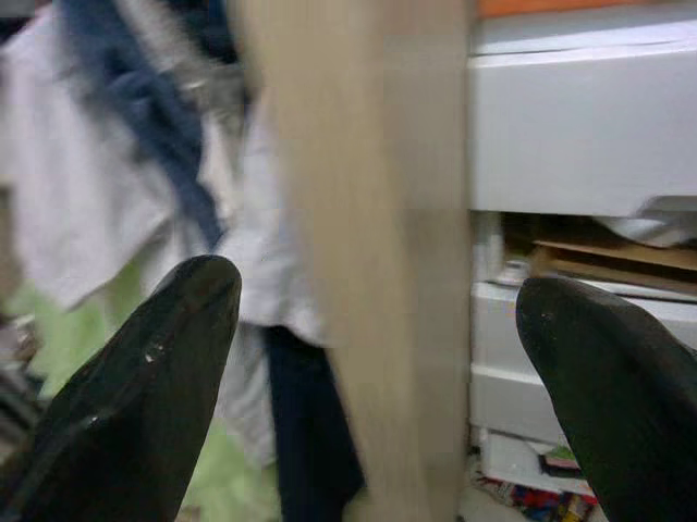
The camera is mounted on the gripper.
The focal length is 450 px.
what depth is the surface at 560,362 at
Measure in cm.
8.5 centimeters
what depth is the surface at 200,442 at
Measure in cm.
8.3 centimeters
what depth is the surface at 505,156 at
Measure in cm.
39.5 centimeters
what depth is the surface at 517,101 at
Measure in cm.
36.2 centimeters
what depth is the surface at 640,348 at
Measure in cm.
6.5 centimeters
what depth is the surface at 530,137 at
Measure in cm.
37.9 centimeters
